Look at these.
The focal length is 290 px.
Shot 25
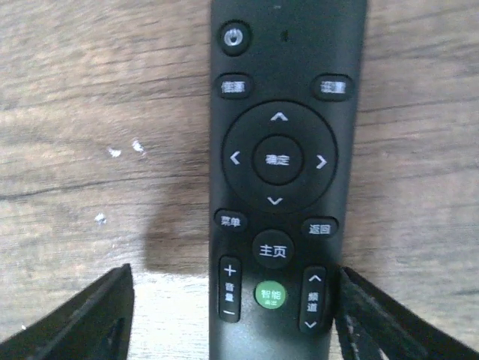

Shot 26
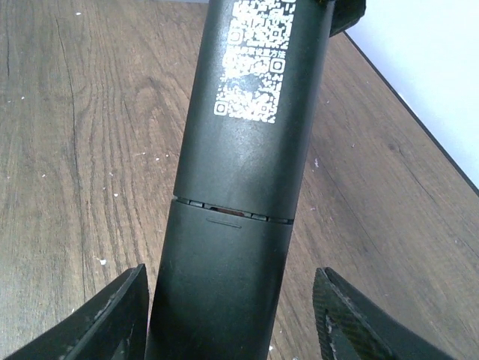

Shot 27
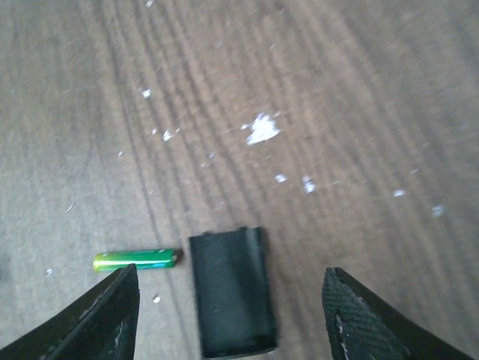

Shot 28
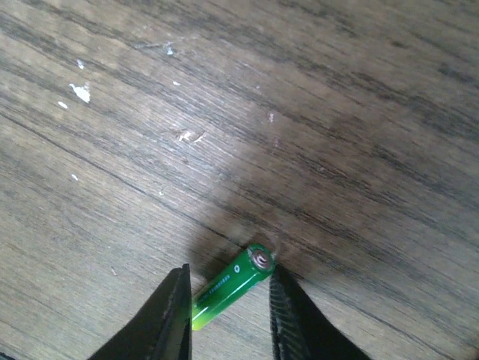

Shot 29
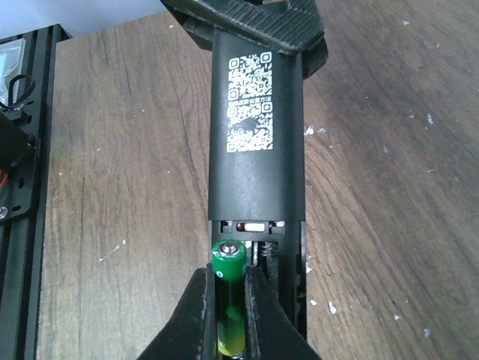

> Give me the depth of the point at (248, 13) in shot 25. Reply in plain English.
Around 69 mm.
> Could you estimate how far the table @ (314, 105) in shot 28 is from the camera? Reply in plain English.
67 mm.
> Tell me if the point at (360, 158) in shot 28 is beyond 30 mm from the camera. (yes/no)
yes
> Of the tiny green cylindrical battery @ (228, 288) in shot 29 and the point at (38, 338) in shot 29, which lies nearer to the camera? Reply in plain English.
The tiny green cylindrical battery @ (228, 288) in shot 29 is the nearer one.
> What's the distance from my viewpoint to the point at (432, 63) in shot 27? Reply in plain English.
The camera is 187 mm from the point at (432, 63) in shot 27.
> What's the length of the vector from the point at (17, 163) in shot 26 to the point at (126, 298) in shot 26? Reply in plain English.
About 296 mm, straight-line.
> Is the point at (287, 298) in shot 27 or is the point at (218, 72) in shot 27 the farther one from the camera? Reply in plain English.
The point at (218, 72) in shot 27 is further away.
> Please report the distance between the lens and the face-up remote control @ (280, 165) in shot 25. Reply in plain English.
Approximately 74 mm.
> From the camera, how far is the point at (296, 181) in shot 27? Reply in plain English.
The depth is 172 mm.
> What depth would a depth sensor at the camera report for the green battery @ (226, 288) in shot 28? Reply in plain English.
That's 94 mm.
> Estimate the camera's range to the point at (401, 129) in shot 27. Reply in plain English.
177 mm or so.
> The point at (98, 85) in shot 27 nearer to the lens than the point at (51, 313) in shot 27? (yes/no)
no
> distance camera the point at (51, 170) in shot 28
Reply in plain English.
Looks like 99 mm.
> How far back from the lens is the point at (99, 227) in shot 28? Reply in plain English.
Depth: 106 mm.
